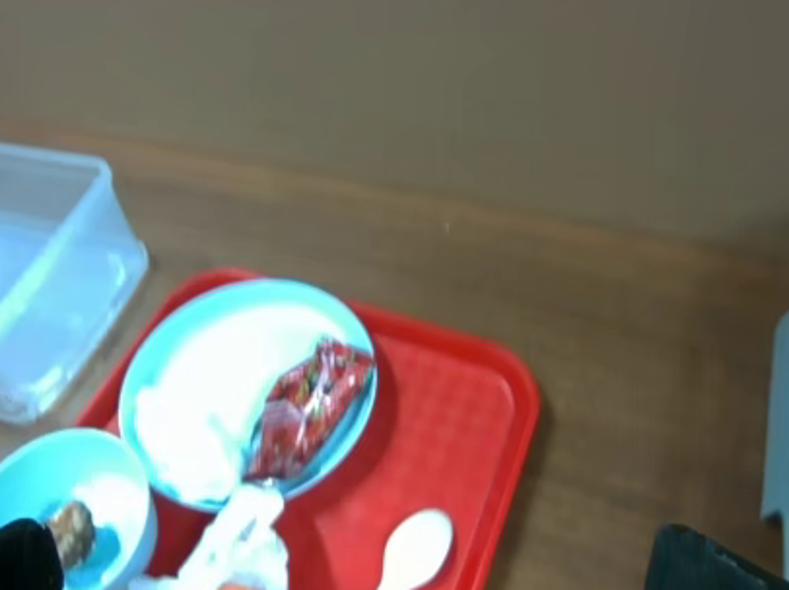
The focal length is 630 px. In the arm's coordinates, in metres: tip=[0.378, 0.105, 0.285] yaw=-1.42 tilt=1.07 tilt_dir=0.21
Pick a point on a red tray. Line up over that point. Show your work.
Red tray: pixel (440, 451)
Going straight down, the gripper lands: below the image
Error right in the image ≈ 0.029 m
Error up in the image ≈ 0.152 m
Image right, in the arm's axes = (cos(yaw), sin(yaw)) = (cos(-1.42), sin(-1.42)) = (0.150, -0.989)
Image up, in the arm's axes = (-sin(yaw), cos(yaw)) = (0.989, 0.150)
Move = error right × image right + error up × image up = 0.029 × (0.150, -0.989) + 0.152 × (0.989, 0.150) = (0.155, -0.006) m
New position = tip + move = (0.378, 0.105) + (0.155, -0.006) = (0.533, 0.099) m
Length of the move = √(0.155² + (-0.006)²) = 0.155 m
Lined up before moving (within 0.02 m)? 0.155 ≥ 0.02, so no
